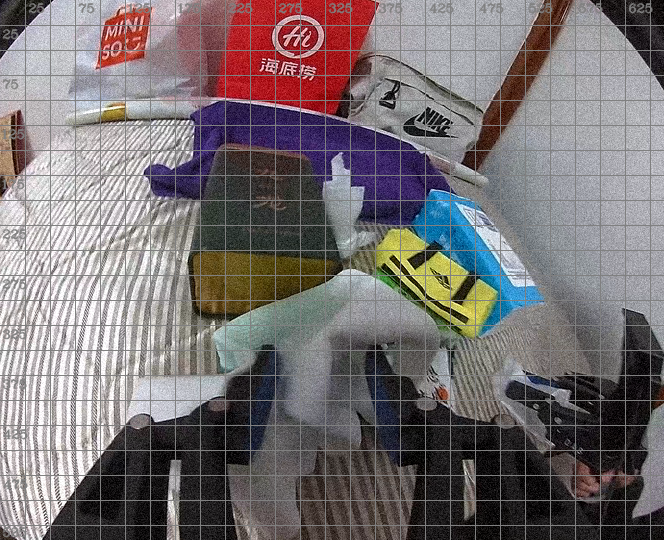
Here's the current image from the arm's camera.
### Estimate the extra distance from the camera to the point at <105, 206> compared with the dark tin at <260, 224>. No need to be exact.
roughly 0.04 m

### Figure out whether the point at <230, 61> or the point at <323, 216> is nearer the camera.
the point at <323, 216>

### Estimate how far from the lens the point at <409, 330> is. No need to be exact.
roughly 0.12 m

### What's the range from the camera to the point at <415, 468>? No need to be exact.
roughly 0.14 m

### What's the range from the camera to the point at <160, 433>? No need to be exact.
roughly 0.06 m

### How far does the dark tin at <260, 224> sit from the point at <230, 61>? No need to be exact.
roughly 0.40 m

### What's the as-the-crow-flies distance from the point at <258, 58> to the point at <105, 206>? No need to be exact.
roughly 0.34 m

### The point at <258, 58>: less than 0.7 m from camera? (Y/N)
Y

